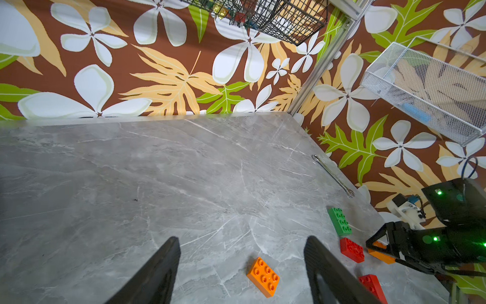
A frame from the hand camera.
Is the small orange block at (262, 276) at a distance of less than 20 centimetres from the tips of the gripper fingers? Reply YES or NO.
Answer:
NO
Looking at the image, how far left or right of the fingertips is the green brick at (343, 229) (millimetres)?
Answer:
Around 258 millimetres to the right.
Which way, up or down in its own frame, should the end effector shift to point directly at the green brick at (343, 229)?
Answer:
To aim directly at the green brick at (343, 229), the end effector must shift, in its own frame, down.
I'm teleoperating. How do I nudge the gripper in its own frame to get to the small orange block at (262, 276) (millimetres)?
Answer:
Shift 35 millimetres to the right, 223 millimetres down and 106 millimetres forward.
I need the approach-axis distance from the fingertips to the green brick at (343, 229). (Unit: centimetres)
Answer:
I'd say 23.8 centimetres.
